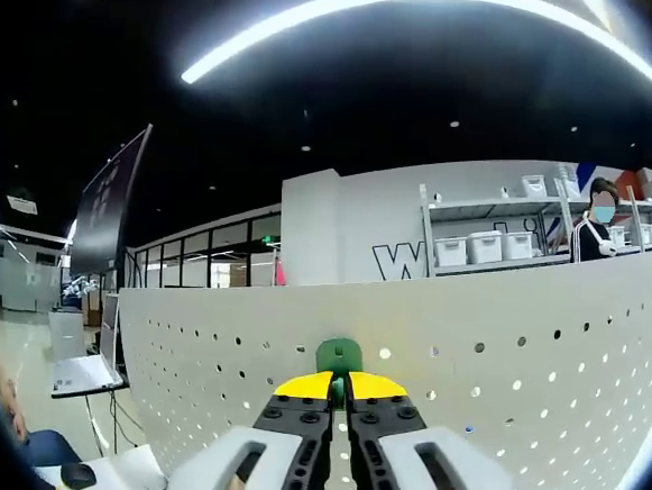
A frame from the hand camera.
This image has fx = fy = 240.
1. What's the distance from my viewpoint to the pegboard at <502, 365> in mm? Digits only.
88
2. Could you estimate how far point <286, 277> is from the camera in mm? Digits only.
2733
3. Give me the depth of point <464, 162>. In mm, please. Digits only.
2404
